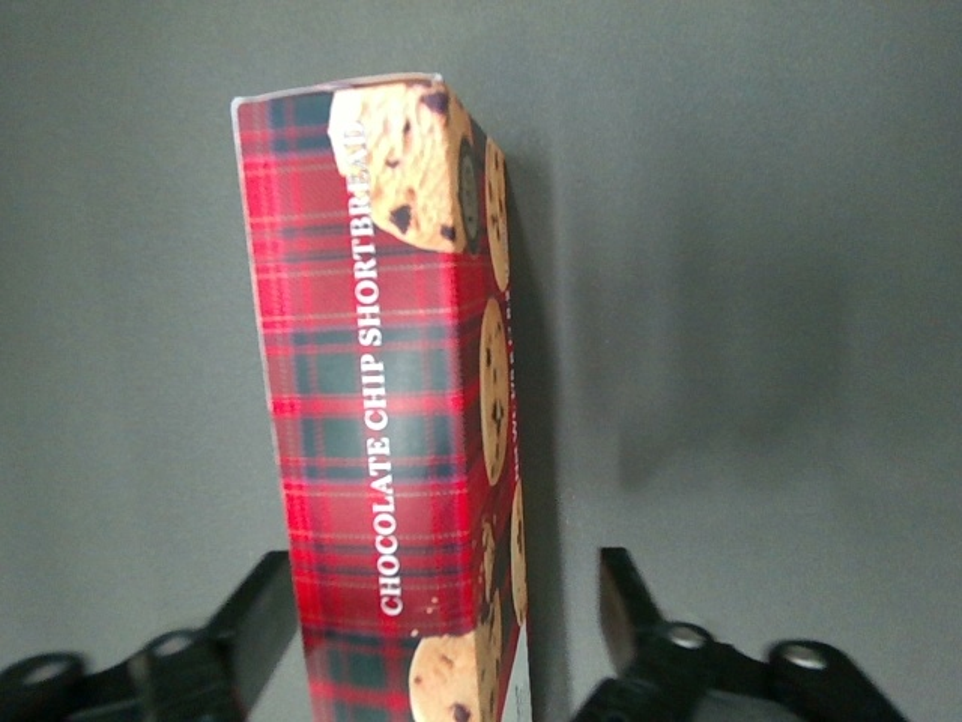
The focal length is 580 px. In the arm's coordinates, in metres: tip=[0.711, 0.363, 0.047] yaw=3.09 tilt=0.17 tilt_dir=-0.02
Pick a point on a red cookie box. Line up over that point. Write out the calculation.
Red cookie box: at (396, 406)
Going straight down, the gripper lands at: (442, 555)
Gap right in the picture ≈ 0.003 m
Gap up in the picture ≈ 0.053 m
Picture right, in the arm's axes = (cos(yaw), sin(yaw)) = (cos(3.09), sin(3.09)) = (-0.999, 0.052)
Picture up, in the arm's axes = (-sin(yaw), cos(yaw)) = (-0.052, -0.999)
Move = gap right * picture right + gap up * picture up = 0.003 * (-0.999, 0.052) + 0.053 * (-0.052, -0.999) = (-0.006, -0.053) m
Target = tip + move = (0.711, 0.363) + (-0.006, -0.053) = (0.705, 0.310) m
Length of the move = sqrt((-0.006)^2 + (-0.053)^2) = 0.053 m
Lined up to begin with (within 0.02 m)? 0.053 >= 0.02, so no
